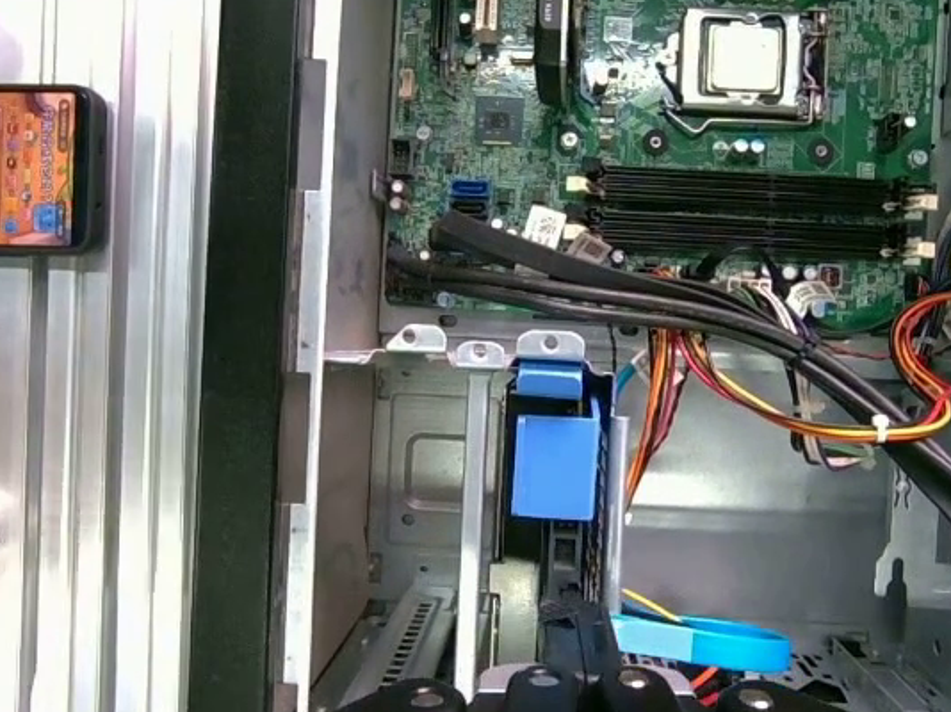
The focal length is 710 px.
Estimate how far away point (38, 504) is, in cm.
34.6
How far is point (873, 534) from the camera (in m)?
0.334
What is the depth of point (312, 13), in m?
0.170
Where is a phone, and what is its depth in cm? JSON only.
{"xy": [31, 166], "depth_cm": 32.8}
